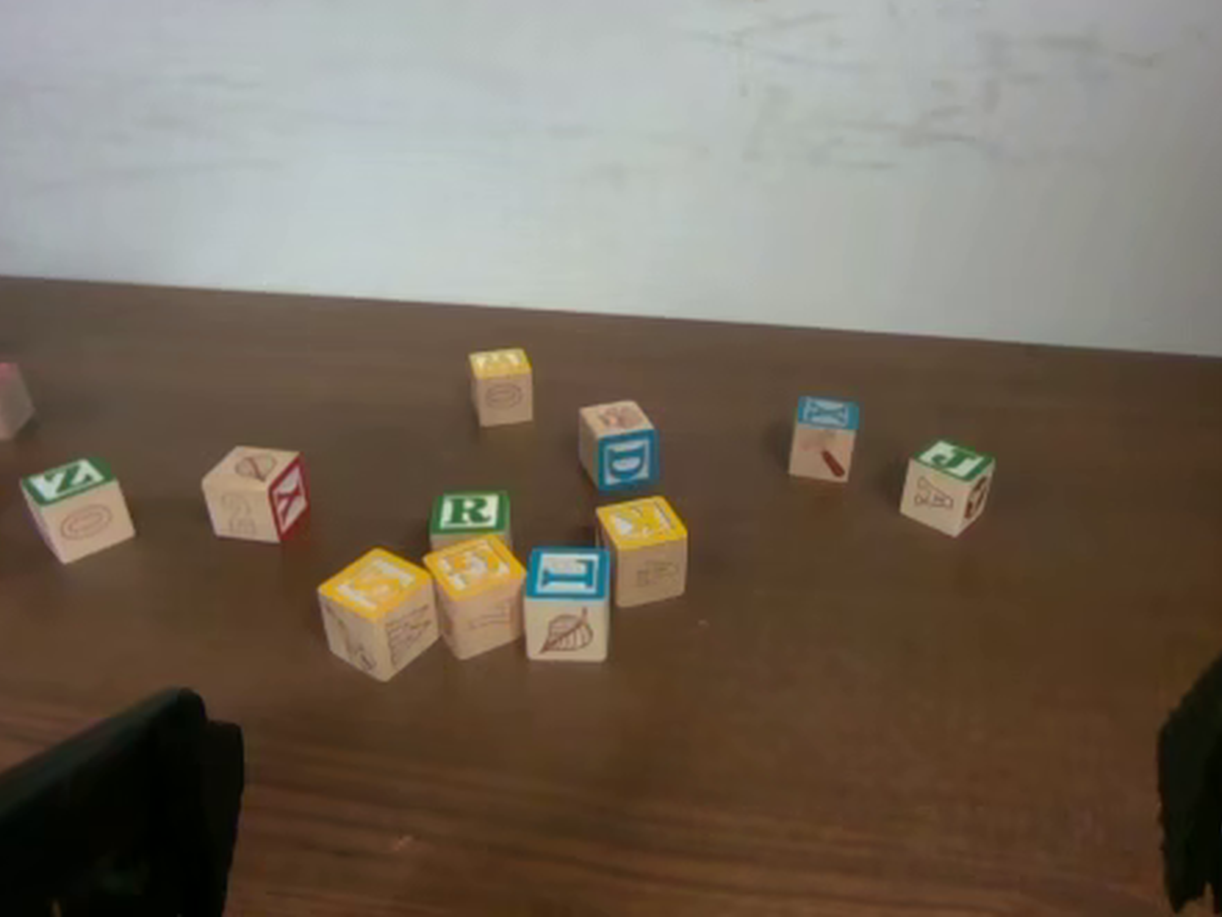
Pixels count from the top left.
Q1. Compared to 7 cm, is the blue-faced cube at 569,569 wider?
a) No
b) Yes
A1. a)

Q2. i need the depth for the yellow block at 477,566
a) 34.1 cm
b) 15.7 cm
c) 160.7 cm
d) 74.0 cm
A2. a)

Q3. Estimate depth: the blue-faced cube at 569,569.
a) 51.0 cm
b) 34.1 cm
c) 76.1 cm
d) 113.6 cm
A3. b)

